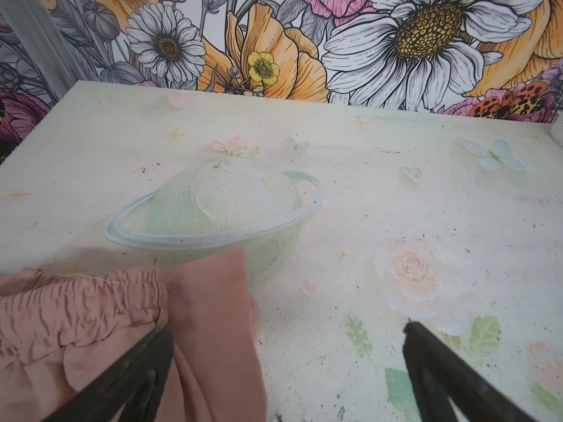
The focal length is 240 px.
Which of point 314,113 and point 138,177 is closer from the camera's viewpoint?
point 138,177

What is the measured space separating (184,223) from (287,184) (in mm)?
145

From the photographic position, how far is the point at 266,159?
372 millimetres

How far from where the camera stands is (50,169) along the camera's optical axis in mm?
328

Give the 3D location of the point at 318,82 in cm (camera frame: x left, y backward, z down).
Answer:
(-7.5, -46.3, -24.1)

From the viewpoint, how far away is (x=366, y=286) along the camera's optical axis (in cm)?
27.2

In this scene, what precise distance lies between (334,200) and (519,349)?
0.25 m

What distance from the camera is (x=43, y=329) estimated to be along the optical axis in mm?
169

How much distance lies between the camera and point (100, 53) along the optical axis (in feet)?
1.41

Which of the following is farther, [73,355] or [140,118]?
[140,118]

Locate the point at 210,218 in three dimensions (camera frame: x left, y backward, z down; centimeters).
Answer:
(8.9, -30.5, 0.9)

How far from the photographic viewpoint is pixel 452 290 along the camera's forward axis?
0.906 feet

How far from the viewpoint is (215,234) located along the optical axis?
0.965 feet

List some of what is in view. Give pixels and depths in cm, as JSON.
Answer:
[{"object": "dusty-pink garment", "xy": [70, 329], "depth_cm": 17.3}]

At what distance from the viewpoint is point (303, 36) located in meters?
0.40

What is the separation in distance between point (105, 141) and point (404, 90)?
547 mm

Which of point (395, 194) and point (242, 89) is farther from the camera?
point (242, 89)

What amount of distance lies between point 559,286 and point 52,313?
0.52 metres
